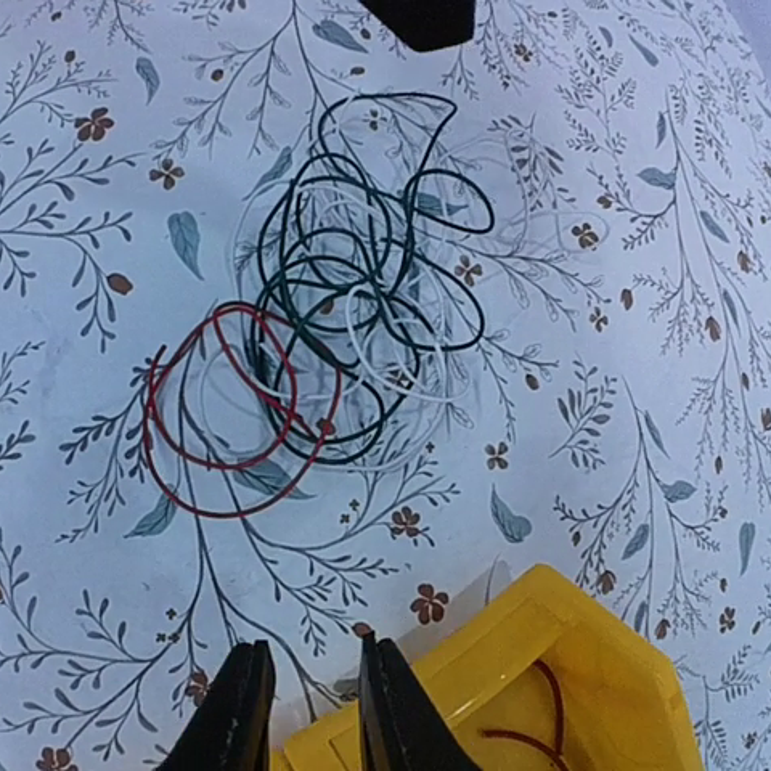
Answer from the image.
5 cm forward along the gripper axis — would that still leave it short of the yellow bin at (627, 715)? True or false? False
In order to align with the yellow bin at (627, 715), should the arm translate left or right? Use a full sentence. The yellow bin at (627, 715) lies to the gripper's right.
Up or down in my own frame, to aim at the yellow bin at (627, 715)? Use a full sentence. Pointing the TCP at the yellow bin at (627, 715) means moving it in the image down.
